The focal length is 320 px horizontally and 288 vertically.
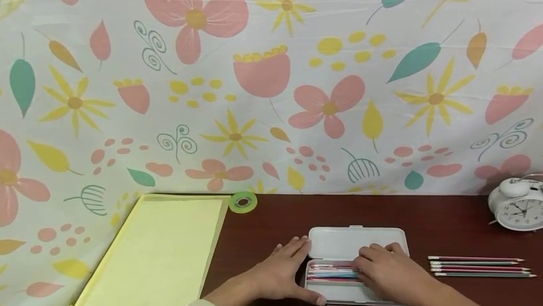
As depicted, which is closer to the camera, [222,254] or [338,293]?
[338,293]

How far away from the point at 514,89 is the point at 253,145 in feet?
1.505

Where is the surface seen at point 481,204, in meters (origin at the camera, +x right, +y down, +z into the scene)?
(0.489, 0.129, 0.677)

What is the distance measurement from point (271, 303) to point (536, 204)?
0.545 meters

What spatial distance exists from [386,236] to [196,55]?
49.5 centimetres

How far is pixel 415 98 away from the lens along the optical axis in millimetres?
514

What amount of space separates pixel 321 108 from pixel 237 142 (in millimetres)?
189

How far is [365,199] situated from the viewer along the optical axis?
76.2cm

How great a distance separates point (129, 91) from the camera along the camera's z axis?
62.0 cm

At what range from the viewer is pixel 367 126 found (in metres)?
0.576

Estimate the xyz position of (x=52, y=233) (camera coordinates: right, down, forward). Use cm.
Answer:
(-38.2, 15.8, 58.6)

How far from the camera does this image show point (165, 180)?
795 millimetres

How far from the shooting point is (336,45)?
46.9 cm

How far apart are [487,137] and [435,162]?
0.103 m

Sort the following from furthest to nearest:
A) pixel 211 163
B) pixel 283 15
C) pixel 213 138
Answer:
1. pixel 211 163
2. pixel 213 138
3. pixel 283 15

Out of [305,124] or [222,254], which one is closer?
[305,124]

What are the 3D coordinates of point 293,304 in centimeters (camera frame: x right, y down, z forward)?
(3.9, 30.9, 55.1)

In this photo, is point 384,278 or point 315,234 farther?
point 315,234

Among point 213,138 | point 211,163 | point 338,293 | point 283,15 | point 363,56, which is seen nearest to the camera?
point 283,15

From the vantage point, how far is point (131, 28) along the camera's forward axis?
20.85 inches

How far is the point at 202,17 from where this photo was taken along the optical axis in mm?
472

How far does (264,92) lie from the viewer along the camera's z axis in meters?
0.545

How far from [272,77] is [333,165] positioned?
0.255 m
